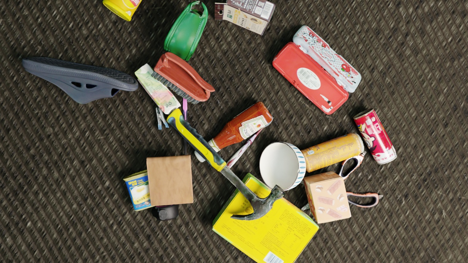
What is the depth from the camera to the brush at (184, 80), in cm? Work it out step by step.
Edges: (158, 61), (209, 98)
Physical size across the line of sight ≈ 14.8 cm
Apparent size = sqrt((209 - 158)^2 + (98 - 61)^2) = 63 px
Focal length ≈ 340 px
Distance = focal length * physical size / apparent size = 340 * 14.8 / 63 = 79.9 cm
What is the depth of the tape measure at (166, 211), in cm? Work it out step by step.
Edges: (152, 214), (178, 211)
Physical size across the line of sight ≈ 6.4 cm
Apparent size = sqrt((178 - 152)^2 + (214 - 211)^2) = 26 px
Distance = focal length * physical size / apparent size = 340 * 6.4 / 26 = 83.7 cm
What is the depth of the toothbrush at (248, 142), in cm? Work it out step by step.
Edges: (271, 119), (229, 167)
Physical size across the line of sight ≈ 16.0 cm
Apparent size = sqrt((271 - 229)^2 + (167 - 119)^2) = 64 px
Distance = focal length * physical size / apparent size = 340 * 16.0 / 64 = 85.0 cm
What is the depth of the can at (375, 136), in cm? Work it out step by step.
Edges: (362, 111), (388, 162)
Physical size across the line of sight ≈ 14.2 cm
Apparent size = sqrt((388 - 362)^2 + (162 - 111)^2) = 57 px
Distance = focal length * physical size / apparent size = 340 * 14.2 / 57 = 84.7 cm
